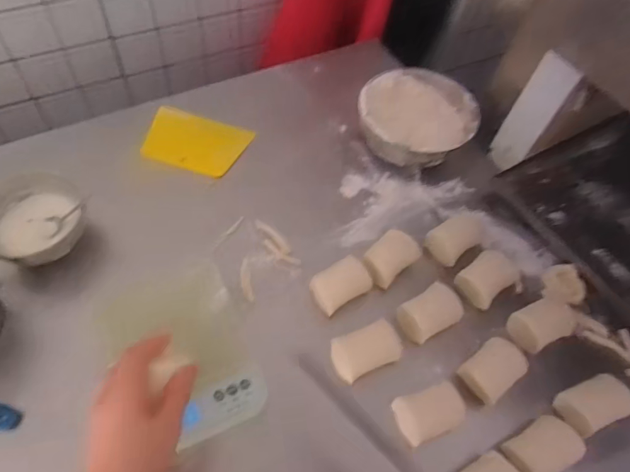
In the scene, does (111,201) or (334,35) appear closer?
(111,201)

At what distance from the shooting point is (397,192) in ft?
2.238

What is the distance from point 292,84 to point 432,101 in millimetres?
242

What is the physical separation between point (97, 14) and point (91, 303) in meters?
0.676

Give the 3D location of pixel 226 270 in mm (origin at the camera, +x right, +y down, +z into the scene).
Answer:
(-116, 45, 582)

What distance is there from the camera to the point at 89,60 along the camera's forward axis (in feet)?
3.206

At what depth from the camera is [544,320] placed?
1.897 feet

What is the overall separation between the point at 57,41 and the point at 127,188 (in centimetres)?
48.7

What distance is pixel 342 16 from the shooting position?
1.001 m

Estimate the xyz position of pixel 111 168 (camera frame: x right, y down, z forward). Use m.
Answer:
(-0.307, -0.101, 0.664)

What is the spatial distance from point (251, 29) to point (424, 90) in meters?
0.540

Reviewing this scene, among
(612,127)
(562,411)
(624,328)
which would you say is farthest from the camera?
(612,127)

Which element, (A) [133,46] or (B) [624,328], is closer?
(B) [624,328]

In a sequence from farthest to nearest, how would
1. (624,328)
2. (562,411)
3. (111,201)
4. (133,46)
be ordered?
1. (133,46)
2. (111,201)
3. (624,328)
4. (562,411)

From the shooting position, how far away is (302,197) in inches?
27.61

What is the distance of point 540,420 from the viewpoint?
1.673 feet

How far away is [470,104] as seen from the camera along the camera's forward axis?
2.334 feet

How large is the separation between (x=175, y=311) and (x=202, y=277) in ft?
0.169

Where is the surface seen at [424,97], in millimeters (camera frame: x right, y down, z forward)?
(176, -225, 740)

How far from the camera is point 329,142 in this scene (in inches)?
28.84

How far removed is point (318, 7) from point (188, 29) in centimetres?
30.0

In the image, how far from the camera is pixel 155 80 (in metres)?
1.060

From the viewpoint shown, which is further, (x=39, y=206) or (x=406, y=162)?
(x=406, y=162)
